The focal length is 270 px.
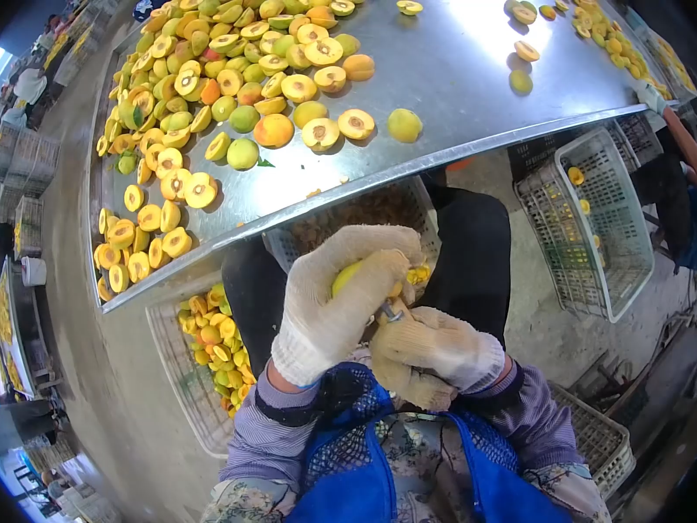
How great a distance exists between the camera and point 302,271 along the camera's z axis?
170 mm

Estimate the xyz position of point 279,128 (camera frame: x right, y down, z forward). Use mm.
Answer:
(-119, -230, 414)

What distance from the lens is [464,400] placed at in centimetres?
23.0

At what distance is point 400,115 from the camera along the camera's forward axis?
0.388m

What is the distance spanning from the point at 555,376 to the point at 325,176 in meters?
1.013

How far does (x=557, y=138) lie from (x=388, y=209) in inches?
30.06

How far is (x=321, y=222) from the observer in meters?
0.719

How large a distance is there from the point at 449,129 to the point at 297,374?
1.467 ft

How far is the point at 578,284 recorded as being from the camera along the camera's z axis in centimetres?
58.8

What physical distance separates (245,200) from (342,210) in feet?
1.035

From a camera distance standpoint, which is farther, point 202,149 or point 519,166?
point 519,166

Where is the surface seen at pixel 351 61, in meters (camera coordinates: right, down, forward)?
(0.009, -0.369, 0.397)

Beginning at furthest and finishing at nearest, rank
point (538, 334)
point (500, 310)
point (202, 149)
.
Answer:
point (538, 334) → point (202, 149) → point (500, 310)

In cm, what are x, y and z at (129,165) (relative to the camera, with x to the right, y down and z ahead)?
(-55.3, -23.7, 47.6)

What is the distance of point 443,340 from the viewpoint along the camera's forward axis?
172 millimetres

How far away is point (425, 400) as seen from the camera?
17.7 cm

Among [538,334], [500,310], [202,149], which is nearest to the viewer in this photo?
[500,310]

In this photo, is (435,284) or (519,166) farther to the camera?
(519,166)

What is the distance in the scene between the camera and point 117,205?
0.495 metres

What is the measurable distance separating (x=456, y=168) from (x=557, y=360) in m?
0.772

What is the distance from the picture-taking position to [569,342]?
27.10 inches

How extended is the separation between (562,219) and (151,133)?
1.079m
